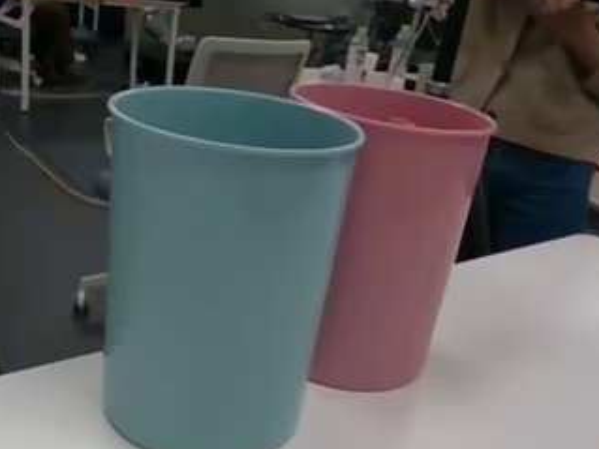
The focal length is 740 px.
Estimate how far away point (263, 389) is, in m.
0.455
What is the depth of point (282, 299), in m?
0.428
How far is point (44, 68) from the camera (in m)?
4.569
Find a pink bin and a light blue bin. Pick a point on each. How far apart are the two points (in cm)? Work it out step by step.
Pink bin: pixel (415, 175), depth ~ 49.7 cm
Light blue bin: pixel (222, 250), depth ~ 39.8 cm
Gap in the image plane ~ 13.7 cm
Depth gap = 49.7 - 39.8 = 9.9 cm
Total distance = sqrt(gap in the image plane**2 + depth gap**2) = sqrt(13.7**2 + 9.9**2) = 16.9 cm
